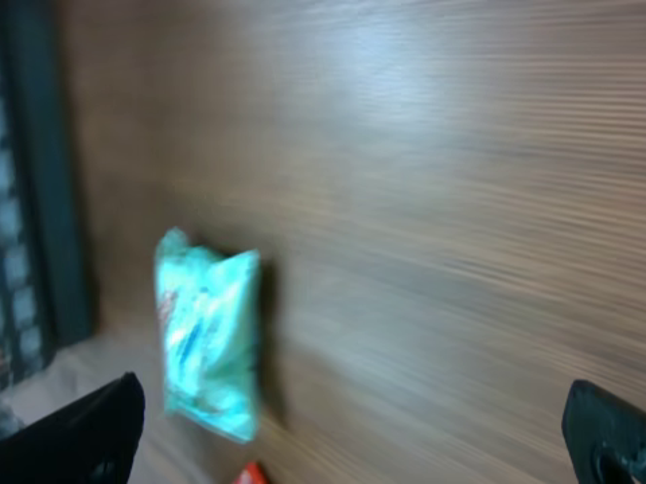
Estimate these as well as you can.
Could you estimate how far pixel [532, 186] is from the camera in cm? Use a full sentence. Pixel [532, 186] sits 15.8 centimeters from the camera.
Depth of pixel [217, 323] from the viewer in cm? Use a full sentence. The photo places pixel [217, 323] at a depth of 25.2 centimeters.
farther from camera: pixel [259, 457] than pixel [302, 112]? yep
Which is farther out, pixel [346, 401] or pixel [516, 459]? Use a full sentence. Of the pair pixel [346, 401] and pixel [516, 459], the one farther out is pixel [346, 401].
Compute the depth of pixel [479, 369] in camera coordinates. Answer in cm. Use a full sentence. The distance from the camera to pixel [479, 369] is 18.7 centimeters.
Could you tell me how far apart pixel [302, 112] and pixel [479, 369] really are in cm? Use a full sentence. The 3D distance between pixel [302, 112] and pixel [479, 369] comes to 14.7 centimeters.
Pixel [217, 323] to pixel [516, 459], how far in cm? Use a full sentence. The straight-line distance between pixel [217, 323] and pixel [516, 459] is 16.6 centimeters.
